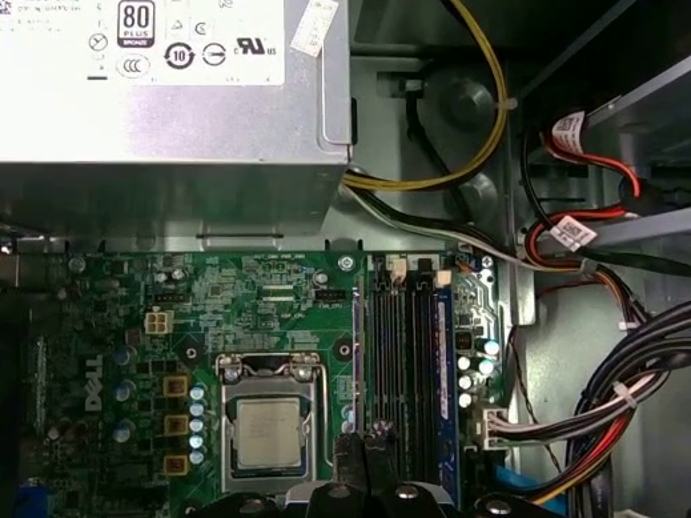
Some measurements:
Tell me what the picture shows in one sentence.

The picture shows the inside of a desktop computer, with a green Dell motherboard, an exposed processor, memory slots, a metal power supply and bundles of coloured cables, and dark gripper parts at the bottom edge.

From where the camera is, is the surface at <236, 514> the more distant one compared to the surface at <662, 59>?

no

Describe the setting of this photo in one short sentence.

It is the inside of an open metal computer case.

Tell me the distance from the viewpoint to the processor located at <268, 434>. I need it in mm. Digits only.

252

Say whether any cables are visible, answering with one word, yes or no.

Yes

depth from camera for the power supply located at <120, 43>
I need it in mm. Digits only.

122

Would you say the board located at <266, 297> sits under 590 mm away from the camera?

yes

